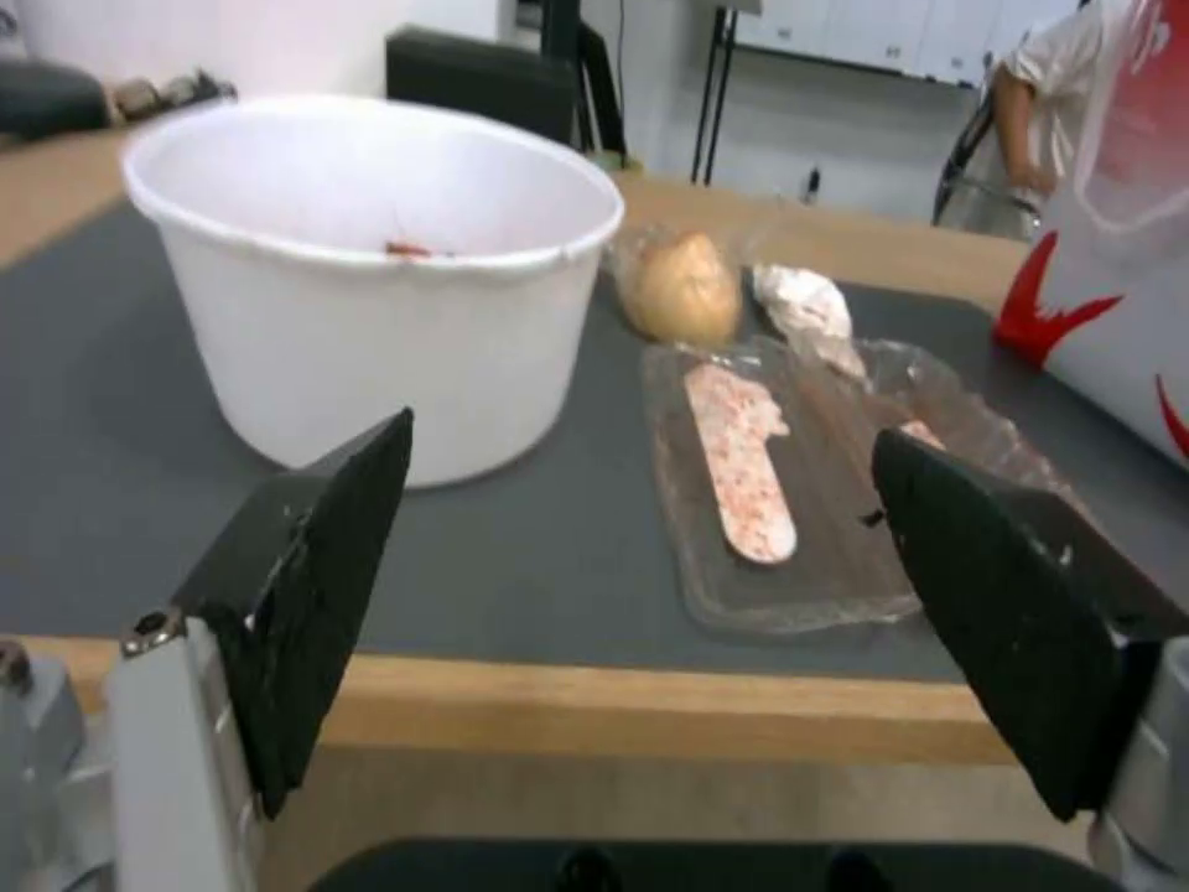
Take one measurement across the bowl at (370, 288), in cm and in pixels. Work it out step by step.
True size ≈ 18.6 cm
Endpoints: (165, 253), (584, 325)
Size in the image = √((584 - 165)² + (325 - 253)²) = 425 px
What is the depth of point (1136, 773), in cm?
6.9
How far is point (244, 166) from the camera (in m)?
0.34
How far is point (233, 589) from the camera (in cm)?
7.9
